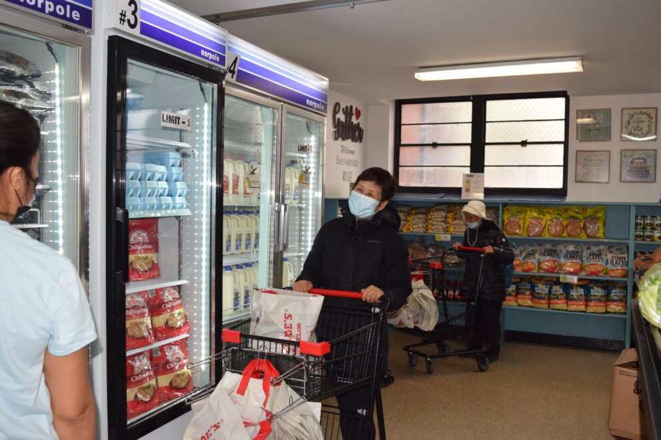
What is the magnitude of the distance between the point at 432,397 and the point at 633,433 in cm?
168

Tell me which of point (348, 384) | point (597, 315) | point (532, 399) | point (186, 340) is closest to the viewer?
point (348, 384)

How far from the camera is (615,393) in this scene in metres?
3.68

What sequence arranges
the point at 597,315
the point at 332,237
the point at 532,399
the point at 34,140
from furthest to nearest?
the point at 597,315 > the point at 532,399 > the point at 332,237 > the point at 34,140

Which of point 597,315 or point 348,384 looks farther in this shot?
point 597,315

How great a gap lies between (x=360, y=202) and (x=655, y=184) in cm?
631

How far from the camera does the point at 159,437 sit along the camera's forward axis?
3164 mm

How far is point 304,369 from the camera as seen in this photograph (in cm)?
217

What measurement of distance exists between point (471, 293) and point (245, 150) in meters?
2.82

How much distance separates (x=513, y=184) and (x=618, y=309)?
8.20 feet

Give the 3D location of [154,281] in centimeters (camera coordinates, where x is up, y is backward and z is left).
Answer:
(-38, -345, 107)

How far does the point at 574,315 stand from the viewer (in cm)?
693

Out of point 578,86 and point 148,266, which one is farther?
point 578,86

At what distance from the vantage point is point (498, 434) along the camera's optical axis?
4129 millimetres

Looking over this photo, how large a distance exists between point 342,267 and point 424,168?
243 inches

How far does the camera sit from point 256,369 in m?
2.19

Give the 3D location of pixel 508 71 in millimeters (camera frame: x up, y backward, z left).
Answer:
(1697, -6449, -2036)

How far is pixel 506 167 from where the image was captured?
8.46 meters

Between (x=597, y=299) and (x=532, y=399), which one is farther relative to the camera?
(x=597, y=299)

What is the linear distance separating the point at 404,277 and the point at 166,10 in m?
1.93

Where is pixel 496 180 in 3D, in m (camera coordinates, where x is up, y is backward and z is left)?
(0.59, -8.51, -2.50)

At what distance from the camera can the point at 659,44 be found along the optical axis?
17.9 ft

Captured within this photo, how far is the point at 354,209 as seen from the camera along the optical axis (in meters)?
3.05
